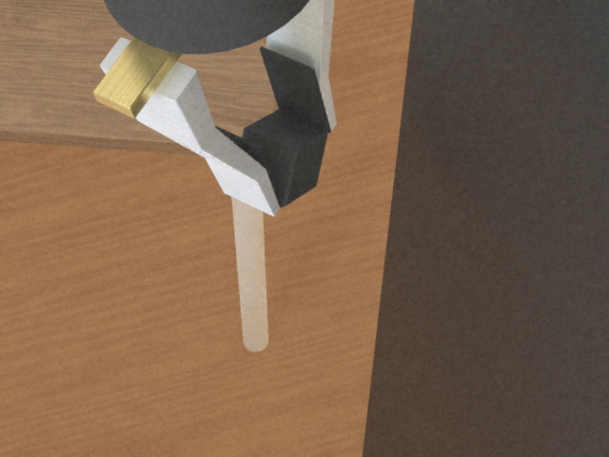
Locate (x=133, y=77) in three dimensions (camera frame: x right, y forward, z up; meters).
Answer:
(-0.051, 0.448, 0.045)

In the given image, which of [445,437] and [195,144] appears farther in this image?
[445,437]

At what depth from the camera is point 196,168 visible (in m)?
1.788

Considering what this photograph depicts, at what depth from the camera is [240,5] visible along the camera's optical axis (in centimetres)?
42.9

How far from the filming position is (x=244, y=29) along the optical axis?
43.9cm

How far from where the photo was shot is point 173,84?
0.452 m

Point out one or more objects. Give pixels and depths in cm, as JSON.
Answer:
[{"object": "block", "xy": [289, 151], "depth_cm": 55.0}]

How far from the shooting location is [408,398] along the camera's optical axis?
2.220 ft

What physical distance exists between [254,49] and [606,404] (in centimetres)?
95.1

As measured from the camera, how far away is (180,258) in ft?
5.686

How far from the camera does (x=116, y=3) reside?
44.0cm

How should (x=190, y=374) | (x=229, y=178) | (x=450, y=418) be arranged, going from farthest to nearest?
(x=190, y=374) → (x=450, y=418) → (x=229, y=178)

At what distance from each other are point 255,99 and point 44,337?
52.2cm

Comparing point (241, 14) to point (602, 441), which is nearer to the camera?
point (602, 441)

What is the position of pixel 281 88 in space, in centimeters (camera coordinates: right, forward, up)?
(-0.9, 55.9, 5.2)

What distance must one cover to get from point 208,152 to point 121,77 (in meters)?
0.048

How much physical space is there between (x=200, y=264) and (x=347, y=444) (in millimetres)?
272

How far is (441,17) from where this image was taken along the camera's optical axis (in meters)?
0.456
